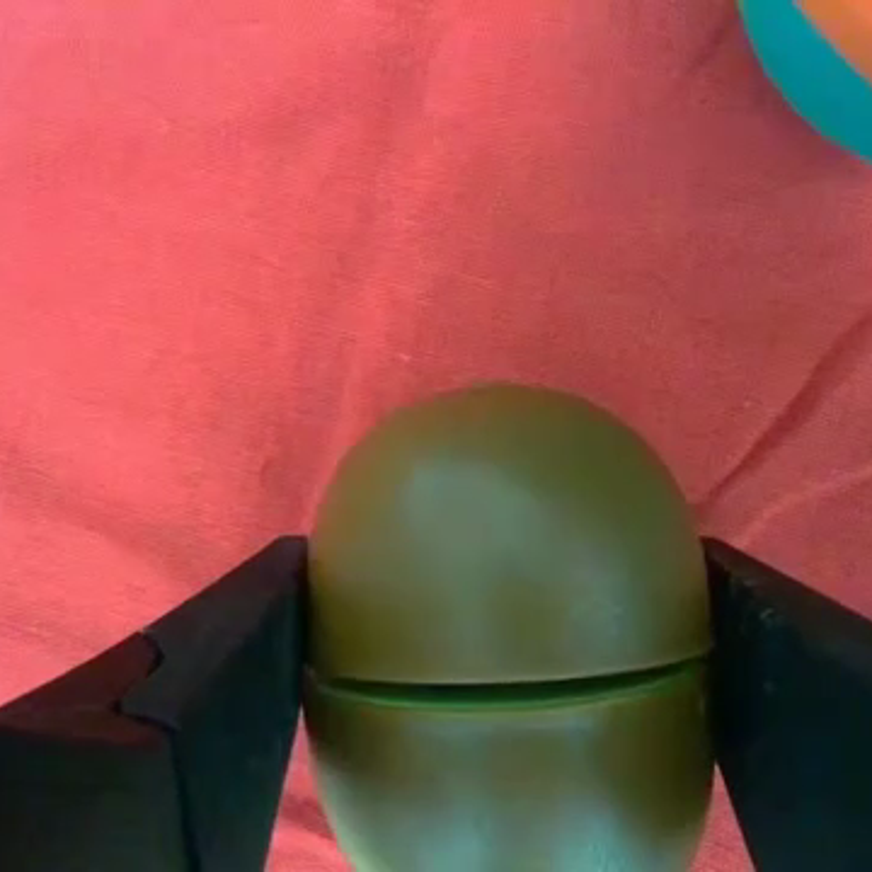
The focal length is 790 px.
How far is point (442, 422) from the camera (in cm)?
9.0
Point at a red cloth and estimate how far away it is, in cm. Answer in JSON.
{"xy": [185, 226], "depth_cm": 11.9}
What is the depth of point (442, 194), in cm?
11.8
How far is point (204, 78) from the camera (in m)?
0.120
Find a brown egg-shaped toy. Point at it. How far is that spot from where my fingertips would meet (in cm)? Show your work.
Where the fingertips would meet: at (494, 582), depth ≈ 11.0 cm
Brown egg-shaped toy: at (507, 606), depth ≈ 7.9 cm
Ahead = object depth - fingertip depth = 7.9 - 11.0 = -3.1 cm
Right of the fingertips ≈ -0.1 cm
Down from the fingertips ≈ -0.3 cm
Total distance = √(ahead² + right² + down²) = √((-3.1)² + (-0.1)² + (-0.3)²) = 3.1 cm
